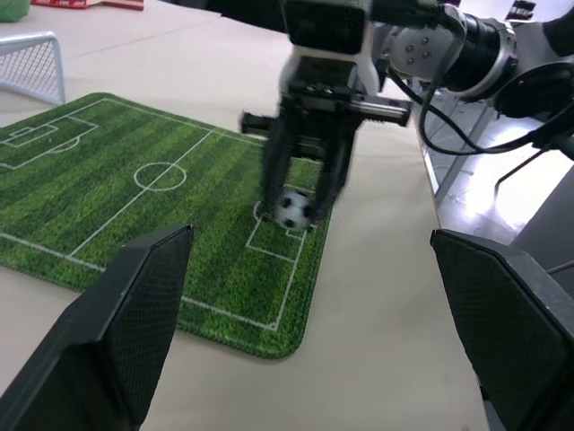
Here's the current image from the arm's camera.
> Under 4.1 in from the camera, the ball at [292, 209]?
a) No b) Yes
a) No
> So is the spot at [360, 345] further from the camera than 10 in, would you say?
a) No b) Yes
a) No
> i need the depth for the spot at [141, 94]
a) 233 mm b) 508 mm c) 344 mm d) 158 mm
c) 344 mm
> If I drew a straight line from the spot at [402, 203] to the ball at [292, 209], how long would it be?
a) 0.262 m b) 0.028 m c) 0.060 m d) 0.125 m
d) 0.125 m
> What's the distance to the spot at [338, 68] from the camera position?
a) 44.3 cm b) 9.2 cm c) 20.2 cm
c) 20.2 cm
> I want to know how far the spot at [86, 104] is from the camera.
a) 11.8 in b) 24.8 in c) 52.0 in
a) 11.8 in
